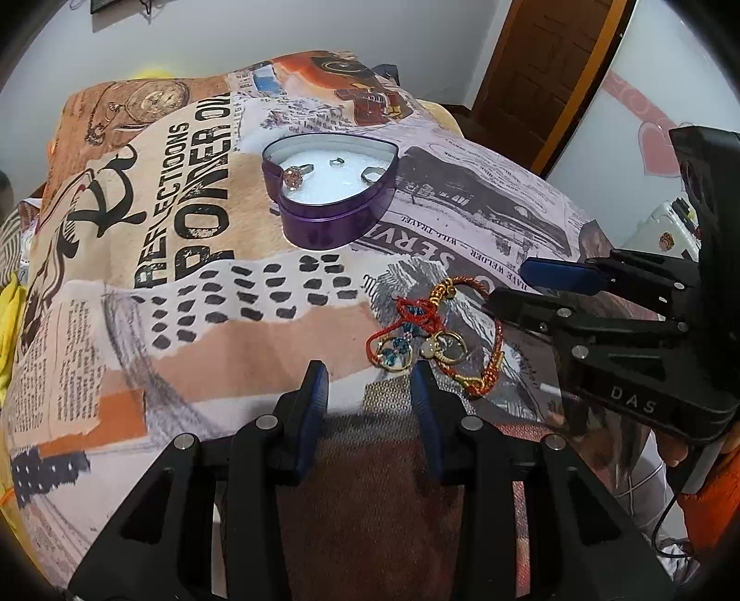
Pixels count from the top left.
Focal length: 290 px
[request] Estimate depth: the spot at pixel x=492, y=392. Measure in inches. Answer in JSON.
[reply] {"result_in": 4.9}
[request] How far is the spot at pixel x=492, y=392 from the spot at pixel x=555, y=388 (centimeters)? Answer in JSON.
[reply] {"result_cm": 4.2}
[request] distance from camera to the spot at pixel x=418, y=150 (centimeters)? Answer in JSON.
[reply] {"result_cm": 24.6}
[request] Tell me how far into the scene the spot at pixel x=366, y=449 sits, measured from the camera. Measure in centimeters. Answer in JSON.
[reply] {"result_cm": 10.5}
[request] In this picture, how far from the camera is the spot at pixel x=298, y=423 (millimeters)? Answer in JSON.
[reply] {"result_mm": 79}
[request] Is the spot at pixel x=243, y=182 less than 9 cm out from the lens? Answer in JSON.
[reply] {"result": false}
